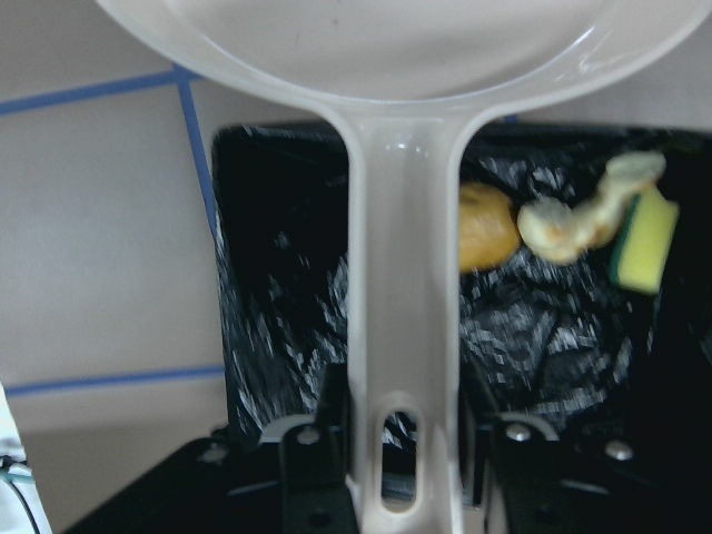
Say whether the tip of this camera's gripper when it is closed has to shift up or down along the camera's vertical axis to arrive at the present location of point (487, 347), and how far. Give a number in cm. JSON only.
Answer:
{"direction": "down", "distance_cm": 2.6}

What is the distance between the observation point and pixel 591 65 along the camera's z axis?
17.5 cm

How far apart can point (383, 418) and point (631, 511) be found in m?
0.069

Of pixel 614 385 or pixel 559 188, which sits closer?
pixel 559 188

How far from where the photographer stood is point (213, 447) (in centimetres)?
10.5

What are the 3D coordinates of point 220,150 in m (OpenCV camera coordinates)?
(-0.103, -0.082, 0.373)

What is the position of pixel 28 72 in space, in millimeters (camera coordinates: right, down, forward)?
(-266, -153, 409)

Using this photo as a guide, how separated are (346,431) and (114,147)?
379mm

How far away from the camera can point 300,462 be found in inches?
3.97

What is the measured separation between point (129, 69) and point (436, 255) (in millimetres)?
357

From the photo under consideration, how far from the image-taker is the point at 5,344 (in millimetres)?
484

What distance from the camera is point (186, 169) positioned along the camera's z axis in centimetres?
42.2

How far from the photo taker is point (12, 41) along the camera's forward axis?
0.403m

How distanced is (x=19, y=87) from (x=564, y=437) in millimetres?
521

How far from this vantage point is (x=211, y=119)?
16.06 inches

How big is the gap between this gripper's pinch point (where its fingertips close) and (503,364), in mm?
275

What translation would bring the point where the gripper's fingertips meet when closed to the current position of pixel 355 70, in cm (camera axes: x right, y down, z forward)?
(-1.5, -11.5, 4.5)

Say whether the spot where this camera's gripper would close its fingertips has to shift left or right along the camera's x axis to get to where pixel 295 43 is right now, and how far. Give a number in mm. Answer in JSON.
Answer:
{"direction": "left", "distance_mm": 38}

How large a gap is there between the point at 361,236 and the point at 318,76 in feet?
0.288

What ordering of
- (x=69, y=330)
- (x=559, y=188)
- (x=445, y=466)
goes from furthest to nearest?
(x=69, y=330), (x=559, y=188), (x=445, y=466)

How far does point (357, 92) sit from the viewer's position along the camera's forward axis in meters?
0.204

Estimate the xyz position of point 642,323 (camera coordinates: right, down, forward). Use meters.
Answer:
(0.209, 0.043, 0.392)

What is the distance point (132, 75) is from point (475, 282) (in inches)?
12.18

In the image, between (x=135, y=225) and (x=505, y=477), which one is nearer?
(x=505, y=477)

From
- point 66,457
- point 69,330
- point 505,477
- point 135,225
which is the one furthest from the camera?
point 66,457

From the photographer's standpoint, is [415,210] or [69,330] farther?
[69,330]

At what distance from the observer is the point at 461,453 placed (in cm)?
14.4
